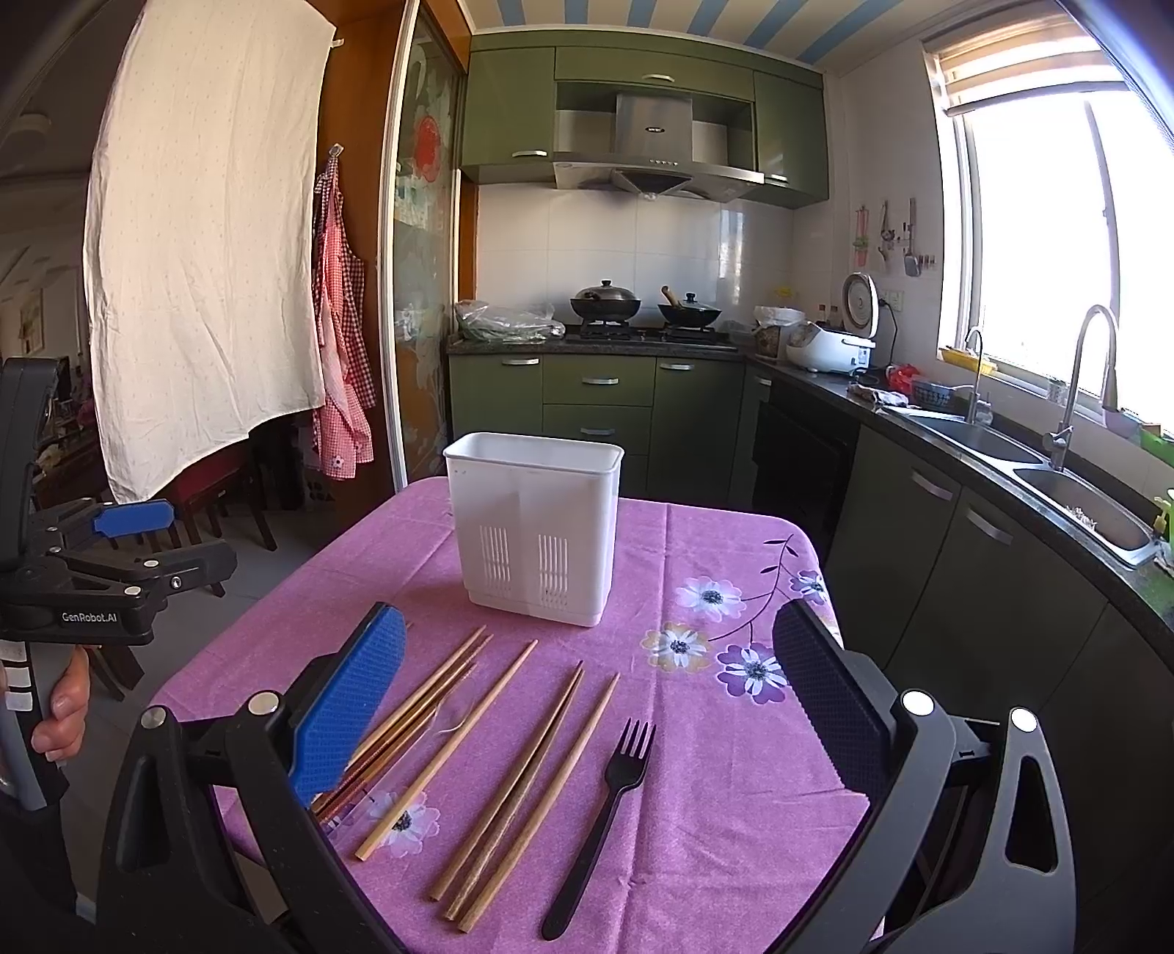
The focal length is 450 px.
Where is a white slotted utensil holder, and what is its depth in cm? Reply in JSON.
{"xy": [540, 522], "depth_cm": 36.2}
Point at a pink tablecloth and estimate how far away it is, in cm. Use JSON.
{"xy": [720, 771], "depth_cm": 25.8}
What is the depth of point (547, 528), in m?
0.36
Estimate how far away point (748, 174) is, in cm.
153.0
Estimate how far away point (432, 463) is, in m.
1.75
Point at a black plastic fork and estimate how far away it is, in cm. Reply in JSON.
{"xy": [606, 815], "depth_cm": 22.8}
